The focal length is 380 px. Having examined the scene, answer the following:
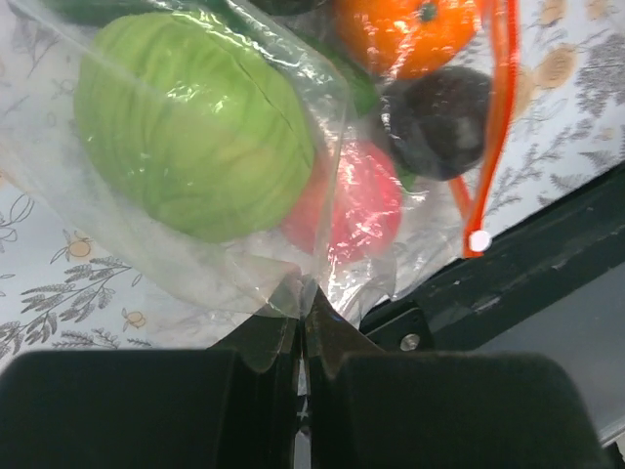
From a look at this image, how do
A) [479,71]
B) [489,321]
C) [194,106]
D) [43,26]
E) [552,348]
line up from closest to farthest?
1. [194,106]
2. [43,26]
3. [479,71]
4. [489,321]
5. [552,348]

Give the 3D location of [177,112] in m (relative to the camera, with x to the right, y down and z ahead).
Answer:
(-0.051, -0.050, 0.152)

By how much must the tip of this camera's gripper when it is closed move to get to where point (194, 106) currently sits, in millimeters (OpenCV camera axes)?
(-43, -71, 3)

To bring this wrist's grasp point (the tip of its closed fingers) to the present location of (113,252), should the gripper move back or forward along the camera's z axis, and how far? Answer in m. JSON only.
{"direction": "forward", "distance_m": 0.084}

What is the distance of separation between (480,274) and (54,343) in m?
0.343

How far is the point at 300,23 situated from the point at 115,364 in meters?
0.206

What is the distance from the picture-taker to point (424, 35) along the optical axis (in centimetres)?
18.9

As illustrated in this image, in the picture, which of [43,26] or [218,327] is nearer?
[43,26]

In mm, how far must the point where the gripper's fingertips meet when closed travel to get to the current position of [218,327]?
157

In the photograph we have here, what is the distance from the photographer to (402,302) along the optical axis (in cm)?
33.6

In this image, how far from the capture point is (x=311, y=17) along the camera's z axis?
7.80 inches

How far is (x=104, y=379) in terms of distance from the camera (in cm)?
3.1

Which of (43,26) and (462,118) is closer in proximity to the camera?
(43,26)

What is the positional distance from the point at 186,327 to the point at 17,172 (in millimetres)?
142

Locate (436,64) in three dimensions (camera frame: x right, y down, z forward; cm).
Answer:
(7.0, -9.3, 20.3)

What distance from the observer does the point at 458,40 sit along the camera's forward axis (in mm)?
194

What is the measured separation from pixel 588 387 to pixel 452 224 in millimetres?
369

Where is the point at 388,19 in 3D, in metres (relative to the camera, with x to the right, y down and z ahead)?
(0.041, -0.108, 0.187)

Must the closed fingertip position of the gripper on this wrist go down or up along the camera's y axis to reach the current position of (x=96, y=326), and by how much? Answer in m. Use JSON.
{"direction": "down", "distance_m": 0.041}

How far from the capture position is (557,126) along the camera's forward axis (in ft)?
0.965

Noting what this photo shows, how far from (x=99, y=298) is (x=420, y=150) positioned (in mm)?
222

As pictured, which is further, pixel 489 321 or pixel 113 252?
pixel 489 321

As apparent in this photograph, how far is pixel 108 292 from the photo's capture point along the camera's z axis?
246 mm

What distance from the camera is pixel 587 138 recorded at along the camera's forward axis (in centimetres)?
30.9

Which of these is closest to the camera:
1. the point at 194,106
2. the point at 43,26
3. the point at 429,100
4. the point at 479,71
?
the point at 194,106

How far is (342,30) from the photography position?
195mm

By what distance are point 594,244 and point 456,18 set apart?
30.9 cm
